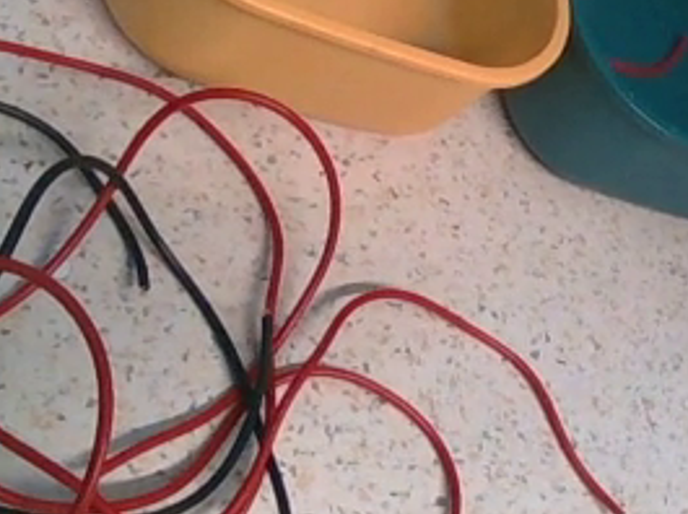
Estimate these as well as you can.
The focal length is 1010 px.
From where the picture was taken, the surface at 382,336 is about 34.2 centimetres away.
The straight-line distance between the surface at 263,445 and the orange tub near 279,32 is 11.9 centimetres.
Seen from the camera, of the orange tub near 279,32 and the surface at 611,84 the further one is the surface at 611,84.
The segment joining the surface at 382,336 and the surface at 201,421 has a length of 7.2 centimetres.
The direct distance between the surface at 611,84 and the surface at 68,136 works out to 18.3 centimetres.
From the lens, the surface at 68,136 is about 31.7 centimetres away.
The distance from the surface at 216,447 to the surface at 115,58 is 13.1 centimetres.
